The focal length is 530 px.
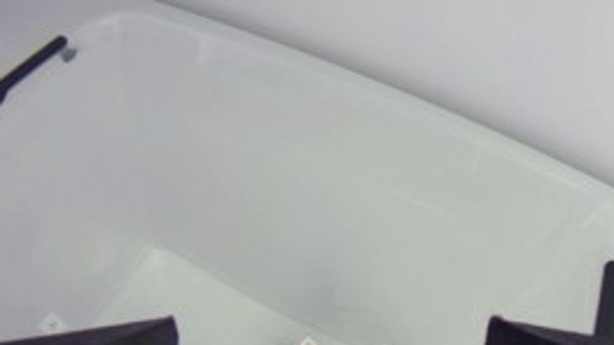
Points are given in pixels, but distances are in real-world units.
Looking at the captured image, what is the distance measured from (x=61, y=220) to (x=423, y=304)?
211 millimetres

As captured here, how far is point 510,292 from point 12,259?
26.1 centimetres

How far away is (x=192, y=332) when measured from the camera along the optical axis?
33.6cm

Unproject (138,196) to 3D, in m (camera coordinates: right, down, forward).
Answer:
(-0.110, 0.015, 0.336)

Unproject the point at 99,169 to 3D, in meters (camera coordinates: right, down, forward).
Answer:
(-0.123, -0.003, 0.299)

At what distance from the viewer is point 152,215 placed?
351mm

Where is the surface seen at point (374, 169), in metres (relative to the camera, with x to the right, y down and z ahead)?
(0.032, -0.002, 0.248)

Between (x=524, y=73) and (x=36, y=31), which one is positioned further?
(x=36, y=31)

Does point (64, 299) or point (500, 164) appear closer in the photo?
point (500, 164)

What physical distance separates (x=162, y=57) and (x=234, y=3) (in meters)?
0.338

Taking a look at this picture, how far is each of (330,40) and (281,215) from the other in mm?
303

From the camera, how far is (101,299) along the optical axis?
0.339 metres

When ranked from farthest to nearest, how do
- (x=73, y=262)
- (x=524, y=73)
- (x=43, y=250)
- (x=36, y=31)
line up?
(x=36, y=31)
(x=524, y=73)
(x=73, y=262)
(x=43, y=250)

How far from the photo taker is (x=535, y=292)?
0.230 metres

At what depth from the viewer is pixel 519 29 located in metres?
0.434

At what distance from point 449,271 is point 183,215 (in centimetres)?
17.3

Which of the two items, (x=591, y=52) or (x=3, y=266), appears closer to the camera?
(x=3, y=266)

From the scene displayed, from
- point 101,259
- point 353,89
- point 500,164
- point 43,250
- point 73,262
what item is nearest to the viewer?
point 500,164

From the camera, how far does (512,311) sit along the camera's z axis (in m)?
0.248

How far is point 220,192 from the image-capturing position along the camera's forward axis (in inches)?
12.09

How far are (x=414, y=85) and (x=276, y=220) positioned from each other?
0.944ft

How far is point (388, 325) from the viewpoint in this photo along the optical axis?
31.0 cm

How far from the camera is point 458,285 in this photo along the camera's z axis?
26.2cm
